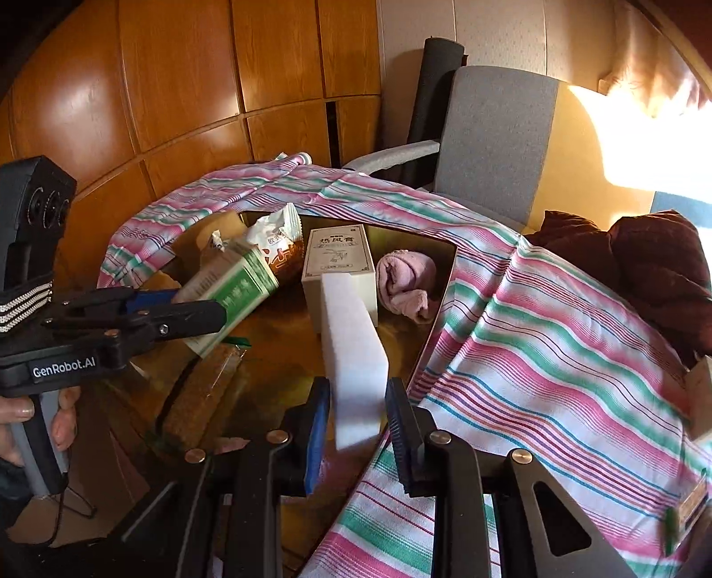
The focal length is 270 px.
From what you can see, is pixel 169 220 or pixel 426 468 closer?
pixel 426 468

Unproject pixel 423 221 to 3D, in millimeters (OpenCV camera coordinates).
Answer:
(90, -120, 338)

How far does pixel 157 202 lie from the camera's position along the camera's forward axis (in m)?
0.56

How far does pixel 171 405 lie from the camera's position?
0.15 meters

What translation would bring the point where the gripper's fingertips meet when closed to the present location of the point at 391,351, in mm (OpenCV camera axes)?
(27, -7, 74)

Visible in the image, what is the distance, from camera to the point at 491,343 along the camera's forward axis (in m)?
0.20

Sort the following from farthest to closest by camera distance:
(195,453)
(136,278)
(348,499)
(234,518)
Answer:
(136,278) > (348,499) > (195,453) > (234,518)

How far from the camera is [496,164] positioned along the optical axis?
66.7 cm

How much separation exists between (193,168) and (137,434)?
0.81 m

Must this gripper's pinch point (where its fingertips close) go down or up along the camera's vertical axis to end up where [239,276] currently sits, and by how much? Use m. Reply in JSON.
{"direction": "up", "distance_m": 0.058}

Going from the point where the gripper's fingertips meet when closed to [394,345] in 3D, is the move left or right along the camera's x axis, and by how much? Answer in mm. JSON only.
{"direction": "right", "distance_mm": 29}

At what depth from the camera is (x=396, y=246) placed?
0.786 ft

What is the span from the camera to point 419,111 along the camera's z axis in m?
0.81

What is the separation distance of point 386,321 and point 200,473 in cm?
18.3

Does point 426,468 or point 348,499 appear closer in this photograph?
point 426,468

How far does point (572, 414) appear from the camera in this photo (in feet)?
0.48

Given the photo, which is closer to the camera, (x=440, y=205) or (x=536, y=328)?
(x=536, y=328)

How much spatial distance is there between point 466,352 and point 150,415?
0.24m

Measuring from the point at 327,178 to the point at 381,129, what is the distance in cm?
95.5

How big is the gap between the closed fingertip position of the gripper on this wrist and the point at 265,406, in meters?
0.08

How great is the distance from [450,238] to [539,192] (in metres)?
0.59

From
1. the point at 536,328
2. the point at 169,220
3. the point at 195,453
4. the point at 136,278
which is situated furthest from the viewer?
the point at 169,220

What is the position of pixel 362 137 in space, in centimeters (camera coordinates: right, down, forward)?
(3.7, -80.9, 107.7)

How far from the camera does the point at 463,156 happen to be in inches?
28.78

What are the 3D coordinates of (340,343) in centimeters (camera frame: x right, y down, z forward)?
(-0.6, 1.2, 10.8)

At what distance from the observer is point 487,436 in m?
0.15

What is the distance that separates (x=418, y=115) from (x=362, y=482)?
110.5 centimetres
